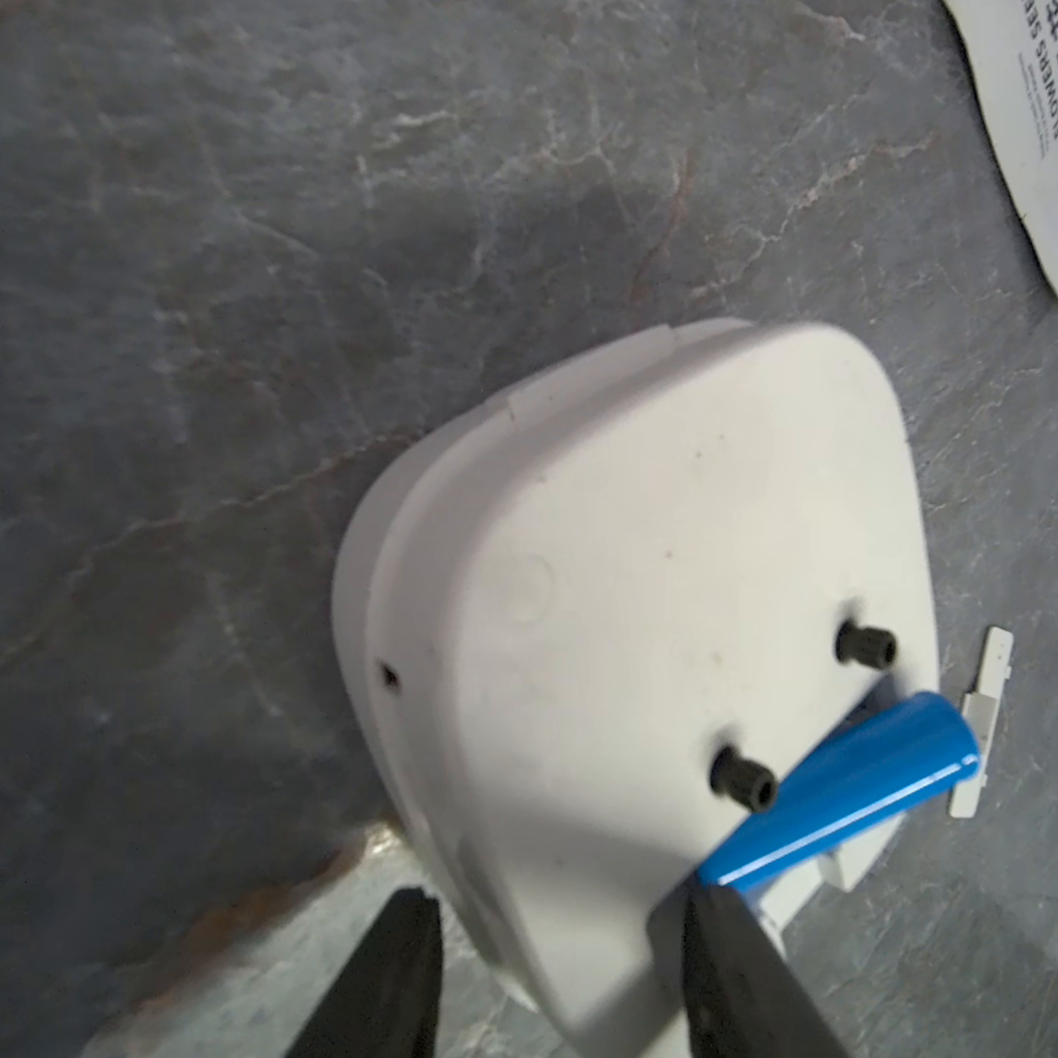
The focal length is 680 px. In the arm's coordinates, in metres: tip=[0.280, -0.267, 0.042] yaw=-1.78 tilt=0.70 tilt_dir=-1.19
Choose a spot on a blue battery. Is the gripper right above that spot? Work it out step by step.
Blue battery: pixel (834, 789)
Spot straight below the gripper: (553, 922)
Gap right in the image ≈ 0.036 m
Gap up in the image ≈ 0.016 m
Image right, in the arm's axes = (cos(yaw), sin(yaw)) = (cos(-1.78), sin(-1.78)) = (-0.208, -0.978)
Image up, in the arm's axes = (-sin(yaw), cos(yaw)) = (0.978, -0.208)
Move = gap right * image right + gap up * image up = 0.036 * (-0.208, -0.978) + 0.016 * (0.978, -0.208) = (0.008, -0.039) m
Target = tip + move = (0.280, -0.267) + (0.008, -0.039) = (0.288, -0.306) m
Distance to move = sqrt(0.008^2 + (-0.039)^2) = 0.040 m
Lined up (within 0.02 m)? 0.040 >= 0.02, so no
